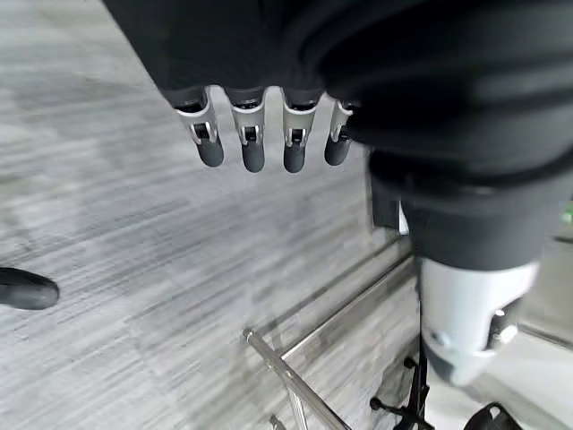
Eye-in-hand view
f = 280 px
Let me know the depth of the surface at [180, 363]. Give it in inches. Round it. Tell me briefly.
Close to 29 inches.
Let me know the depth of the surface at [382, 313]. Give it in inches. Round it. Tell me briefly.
Close to 53 inches.
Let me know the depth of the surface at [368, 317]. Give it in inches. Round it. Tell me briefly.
Close to 50 inches.
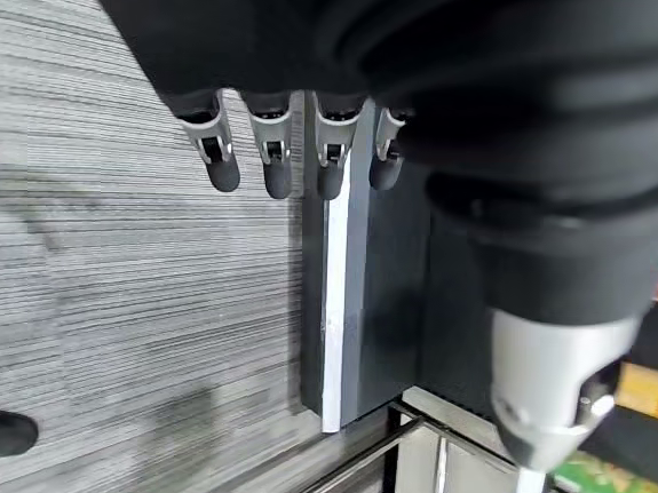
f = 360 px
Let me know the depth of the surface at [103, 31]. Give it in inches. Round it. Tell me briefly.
Close to 21 inches.
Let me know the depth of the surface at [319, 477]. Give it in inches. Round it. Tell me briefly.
Close to 39 inches.
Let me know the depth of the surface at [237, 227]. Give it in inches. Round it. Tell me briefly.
Close to 28 inches.
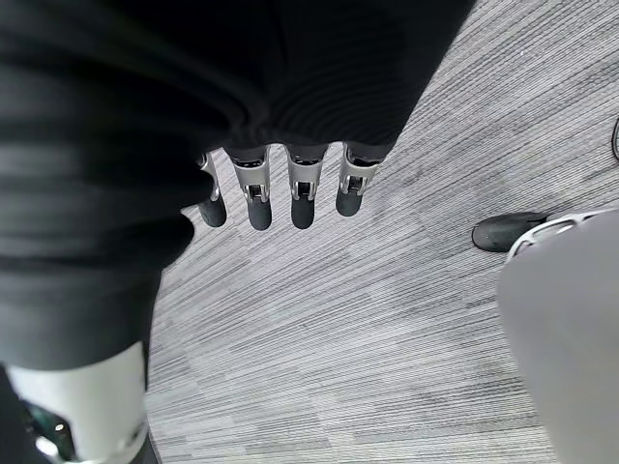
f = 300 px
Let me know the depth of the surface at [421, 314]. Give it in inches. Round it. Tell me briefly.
Close to 25 inches.
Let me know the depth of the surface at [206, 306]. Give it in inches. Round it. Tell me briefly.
Close to 43 inches.
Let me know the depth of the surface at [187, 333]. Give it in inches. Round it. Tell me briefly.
Close to 47 inches.
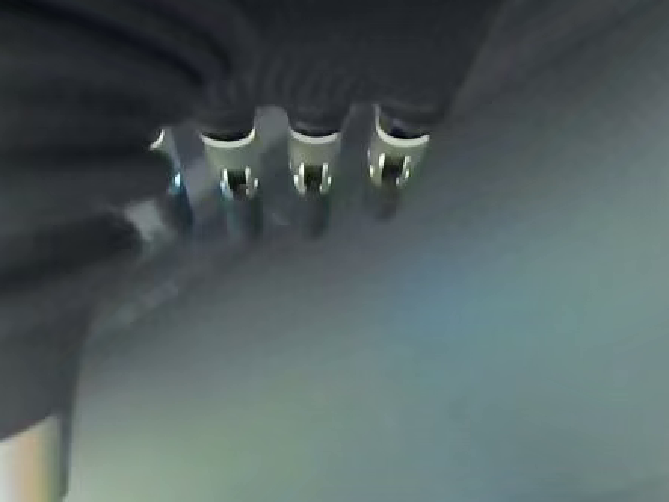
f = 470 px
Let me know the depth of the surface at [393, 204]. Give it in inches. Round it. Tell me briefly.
Close to 6 inches.
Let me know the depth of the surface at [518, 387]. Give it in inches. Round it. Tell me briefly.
Close to 12 inches.
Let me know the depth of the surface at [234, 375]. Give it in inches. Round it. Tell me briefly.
Close to 16 inches.
